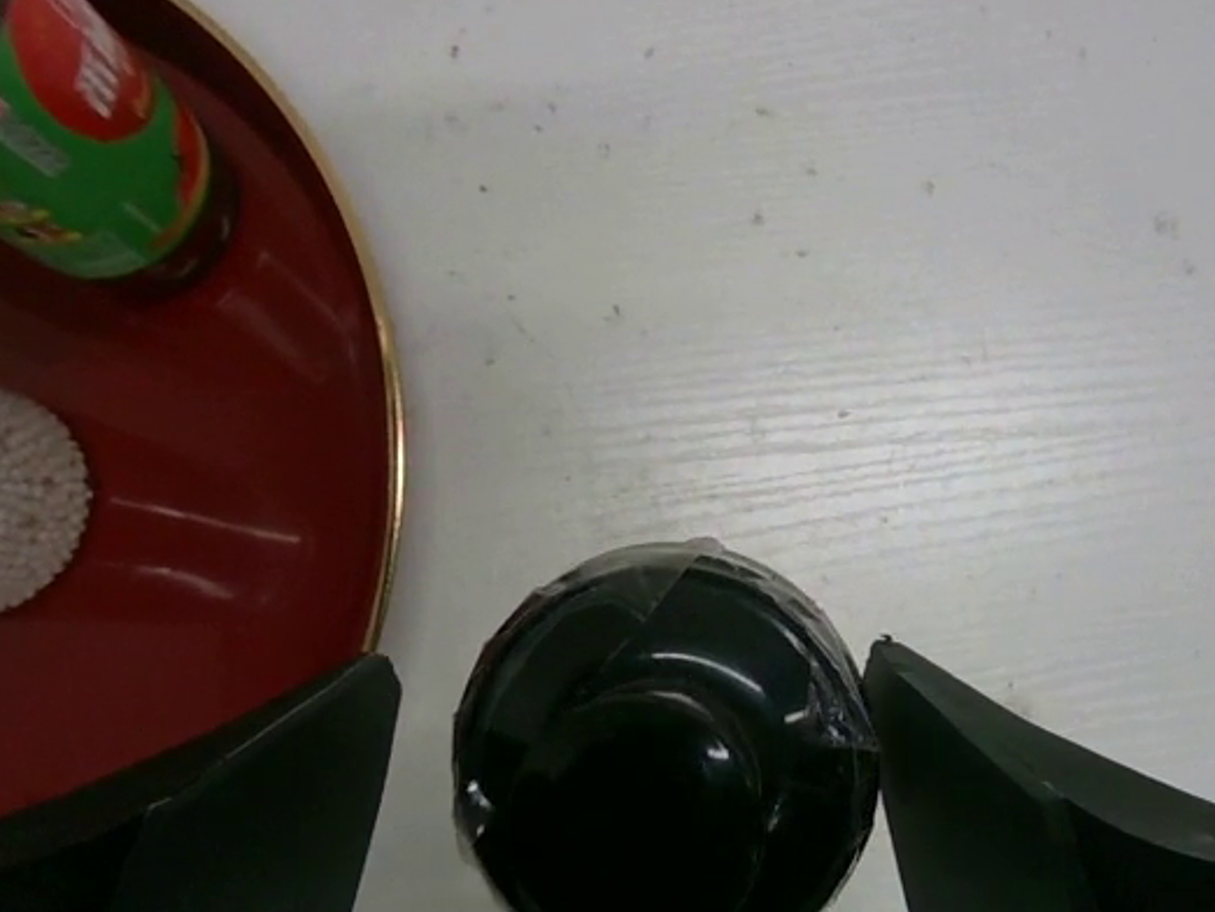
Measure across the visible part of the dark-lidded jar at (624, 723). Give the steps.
Physical size ≈ 5.7 cm
Edge pixels: (508, 622), (827, 901)
Size in the image = √((827 - 508)² + (901 - 622)²) = 424 px
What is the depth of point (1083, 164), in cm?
23.7
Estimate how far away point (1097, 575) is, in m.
0.227
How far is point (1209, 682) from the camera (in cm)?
22.3
